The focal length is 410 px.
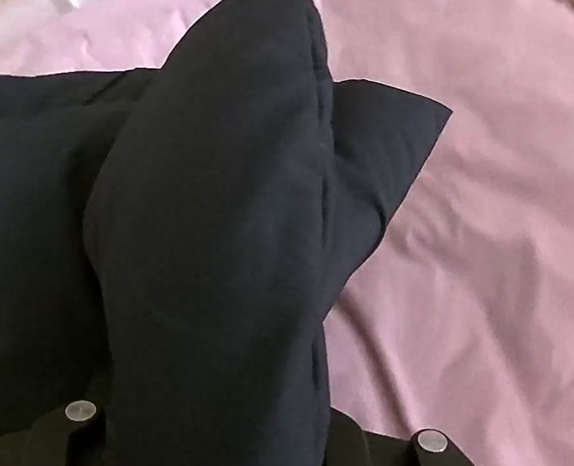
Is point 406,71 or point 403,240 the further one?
point 406,71

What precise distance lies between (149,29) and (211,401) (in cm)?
52.0

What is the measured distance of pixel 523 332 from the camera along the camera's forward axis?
0.688 ft

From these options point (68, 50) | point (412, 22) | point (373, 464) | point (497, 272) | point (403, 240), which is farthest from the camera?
point (68, 50)

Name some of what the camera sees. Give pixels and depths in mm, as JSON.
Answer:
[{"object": "pink bed", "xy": [495, 198], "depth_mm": 257}]

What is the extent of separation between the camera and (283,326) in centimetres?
7.4

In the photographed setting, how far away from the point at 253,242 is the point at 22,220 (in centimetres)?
10.9

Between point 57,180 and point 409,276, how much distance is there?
207 mm

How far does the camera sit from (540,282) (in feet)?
0.72

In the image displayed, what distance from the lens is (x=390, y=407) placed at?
0.699 ft

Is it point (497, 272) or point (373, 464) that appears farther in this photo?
point (497, 272)

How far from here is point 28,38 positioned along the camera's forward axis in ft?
1.64

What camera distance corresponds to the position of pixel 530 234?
0.24m

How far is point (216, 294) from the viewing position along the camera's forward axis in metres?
0.07

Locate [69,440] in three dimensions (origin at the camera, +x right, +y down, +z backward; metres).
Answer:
(-0.040, 0.041, -0.062)

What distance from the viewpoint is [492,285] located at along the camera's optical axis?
23.1 centimetres

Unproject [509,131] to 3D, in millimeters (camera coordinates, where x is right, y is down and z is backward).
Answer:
(173, -73, -268)

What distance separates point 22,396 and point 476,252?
0.26 meters
